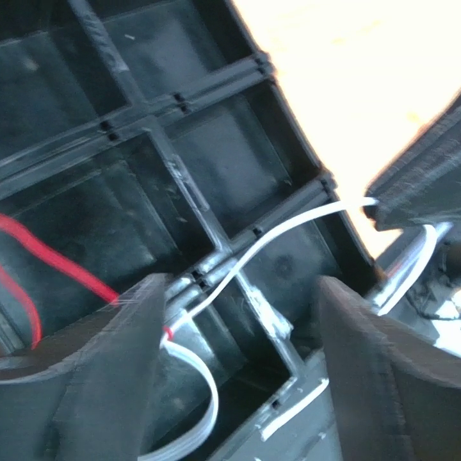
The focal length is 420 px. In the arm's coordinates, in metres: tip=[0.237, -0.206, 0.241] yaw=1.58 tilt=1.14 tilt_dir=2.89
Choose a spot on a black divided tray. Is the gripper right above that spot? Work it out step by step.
Black divided tray: at (118, 125)
Spot straight below the gripper: (109, 302)
Gap right in the picture ≈ -0.020 m, ignoring height (the point only appears right of the landing spot because of the viewpoint)
Gap up in the picture ≈ 0.118 m
Picture right, in the arm's axes = (cos(yaw), sin(yaw)) = (cos(1.58), sin(1.58)) = (-0.009, 1.000)
Picture up, in the arm's axes = (-sin(yaw), cos(yaw)) = (-1.000, -0.009)
Move = gap right × picture right + gap up × picture up = -0.020 × (-0.009, 1.000) + 0.118 × (-1.000, -0.009) = (-0.118, -0.021) m
Target = tip + move = (0.237, -0.206) + (-0.118, -0.021) = (0.119, -0.227) m
Length of the move = √((-0.118)² + (-0.021)²) = 0.120 m
Lined up (within 0.02 m)? 0.120 ≥ 0.02, so no
